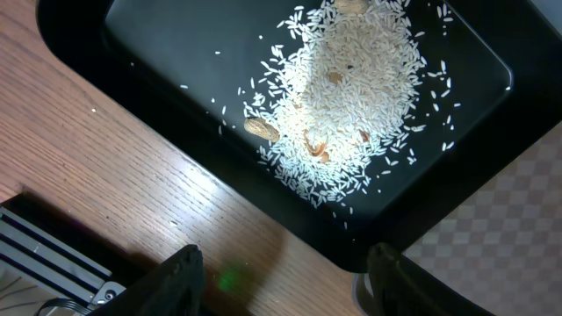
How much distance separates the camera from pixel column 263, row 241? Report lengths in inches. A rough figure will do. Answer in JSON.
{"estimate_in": 10}
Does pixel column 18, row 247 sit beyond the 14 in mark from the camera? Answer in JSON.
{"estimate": false}
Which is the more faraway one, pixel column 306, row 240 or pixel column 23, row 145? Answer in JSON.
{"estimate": "pixel column 23, row 145"}
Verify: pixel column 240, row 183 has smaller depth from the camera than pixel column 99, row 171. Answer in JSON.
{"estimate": true}
